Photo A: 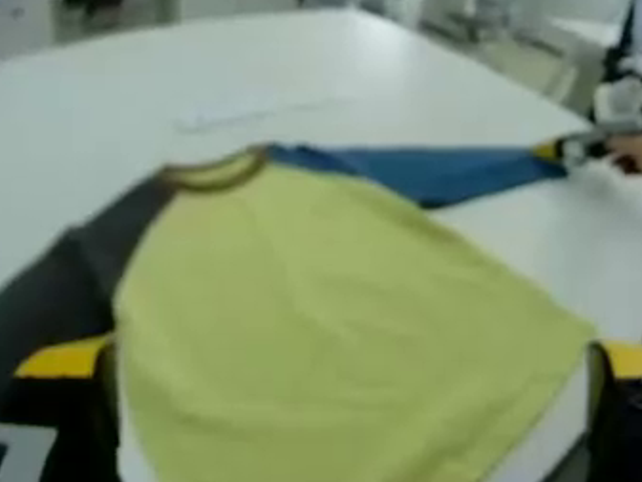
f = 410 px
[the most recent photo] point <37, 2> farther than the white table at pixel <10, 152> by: 104 cm
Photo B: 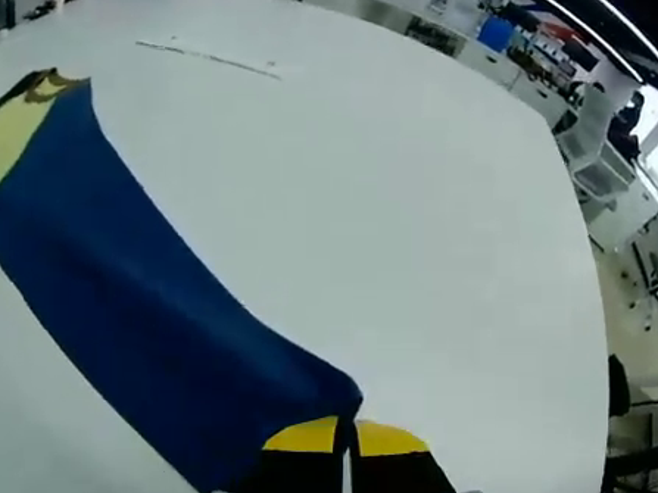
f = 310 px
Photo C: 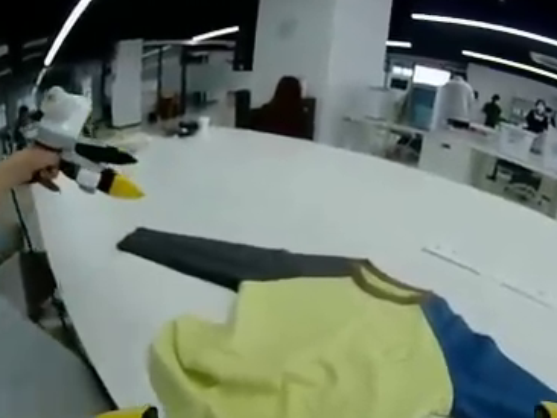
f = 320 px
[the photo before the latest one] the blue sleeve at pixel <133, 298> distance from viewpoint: 14 cm
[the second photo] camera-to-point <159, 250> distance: 16 cm
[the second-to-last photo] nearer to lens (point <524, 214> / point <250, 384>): point <250, 384>
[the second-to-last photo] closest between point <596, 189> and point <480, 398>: point <480, 398>
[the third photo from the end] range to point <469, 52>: 317 cm
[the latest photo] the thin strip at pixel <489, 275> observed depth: 50 cm
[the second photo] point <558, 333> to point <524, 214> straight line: 14 cm
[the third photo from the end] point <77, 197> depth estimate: 42 cm
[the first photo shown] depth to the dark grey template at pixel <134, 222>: 40 cm
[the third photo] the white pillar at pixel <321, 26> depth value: 272 cm
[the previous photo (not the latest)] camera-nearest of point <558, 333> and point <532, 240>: point <558, 333>
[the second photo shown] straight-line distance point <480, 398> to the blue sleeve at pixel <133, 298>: 20 cm
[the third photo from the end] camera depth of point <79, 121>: 54 cm
